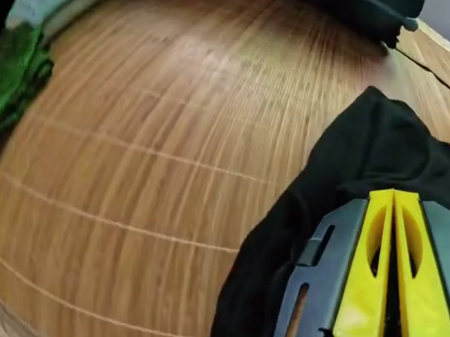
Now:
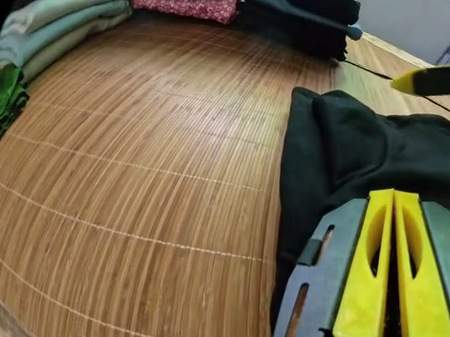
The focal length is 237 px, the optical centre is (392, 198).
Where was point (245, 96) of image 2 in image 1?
[323, 92]
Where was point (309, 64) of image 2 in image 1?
[365, 50]
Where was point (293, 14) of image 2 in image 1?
out of view
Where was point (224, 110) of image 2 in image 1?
[310, 110]
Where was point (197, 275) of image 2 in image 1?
hidden
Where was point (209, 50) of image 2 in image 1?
[270, 21]
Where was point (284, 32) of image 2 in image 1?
[341, 9]
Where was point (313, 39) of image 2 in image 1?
[369, 22]
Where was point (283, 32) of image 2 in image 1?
[340, 9]
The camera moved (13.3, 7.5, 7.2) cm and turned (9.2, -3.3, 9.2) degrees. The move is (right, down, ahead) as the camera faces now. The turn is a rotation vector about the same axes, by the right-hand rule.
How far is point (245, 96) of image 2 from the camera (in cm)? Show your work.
Match in image 1: (323, 92)
Lens distortion: too large to triangulate
Depth by eye ≈ 34.9 cm
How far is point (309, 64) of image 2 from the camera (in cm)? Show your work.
Match in image 1: (365, 50)
Lens distortion: too large to triangulate
Depth by eye ≈ 58.4 cm
